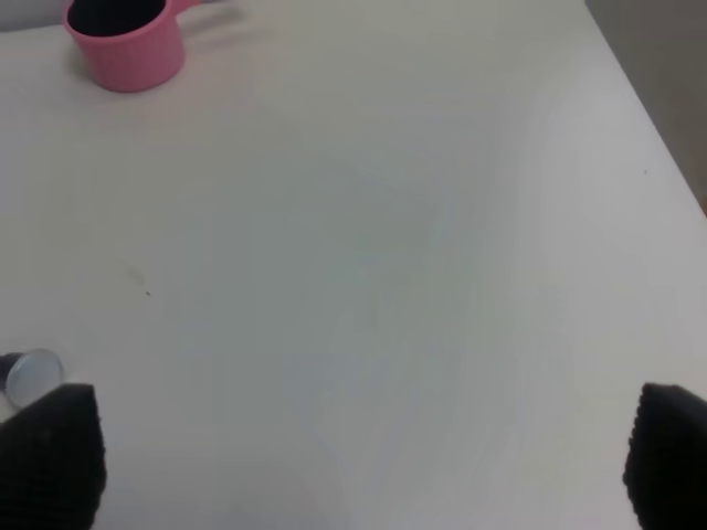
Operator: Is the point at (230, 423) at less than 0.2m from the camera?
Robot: no
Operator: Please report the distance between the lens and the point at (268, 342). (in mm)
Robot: 421mm
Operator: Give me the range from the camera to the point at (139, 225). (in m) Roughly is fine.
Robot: 0.48m
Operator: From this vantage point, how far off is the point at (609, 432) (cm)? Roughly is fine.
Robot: 37cm
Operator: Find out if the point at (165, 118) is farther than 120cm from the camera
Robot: no
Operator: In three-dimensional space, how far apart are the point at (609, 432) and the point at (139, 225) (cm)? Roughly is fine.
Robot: 34cm
